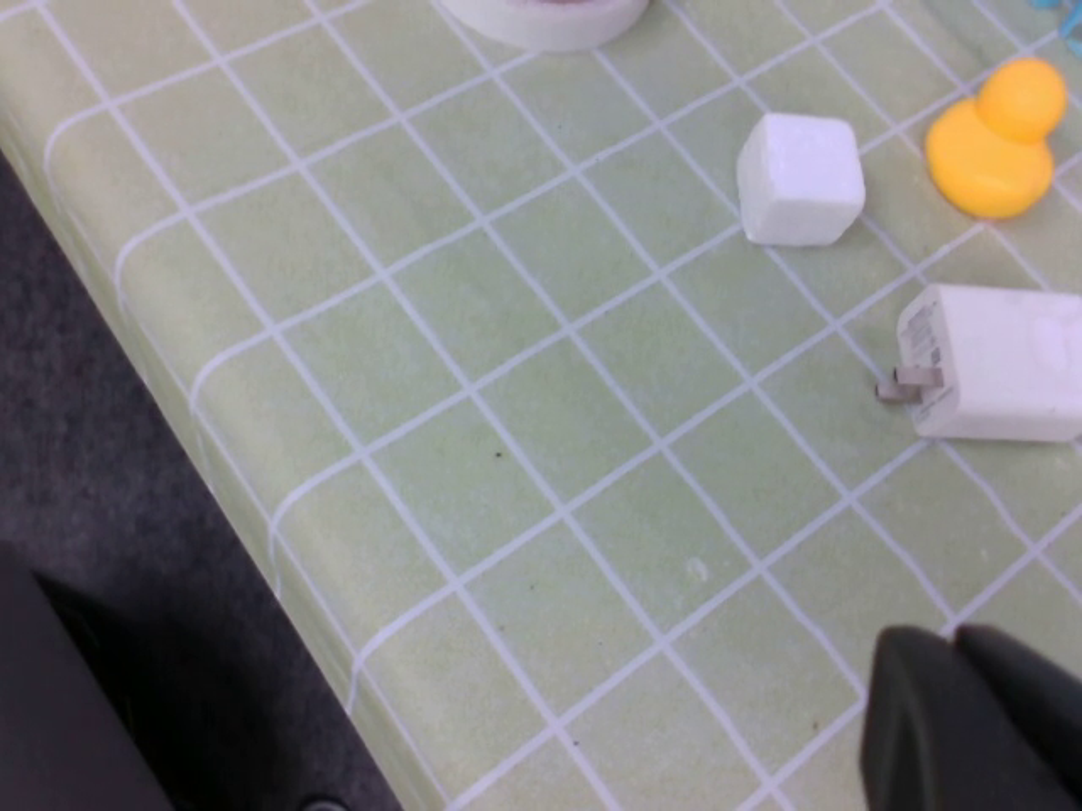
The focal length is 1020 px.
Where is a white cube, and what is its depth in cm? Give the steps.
Pixel: (803, 178)
Opposite edges: (800, 115), (800, 245)
Span in pixels = 245 - 115 = 130 px
Physical span ≈ 4.3 cm
Distance = focal length * physical span / span in pixels = 1020 * 4.3 / 130 = 33.7 cm
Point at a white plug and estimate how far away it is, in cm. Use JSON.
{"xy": [1001, 362], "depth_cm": 32.1}
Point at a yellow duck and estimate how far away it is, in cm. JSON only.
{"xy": [998, 139], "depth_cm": 36.3}
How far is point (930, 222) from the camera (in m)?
0.375
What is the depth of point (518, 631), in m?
0.292
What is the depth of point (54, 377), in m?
1.139
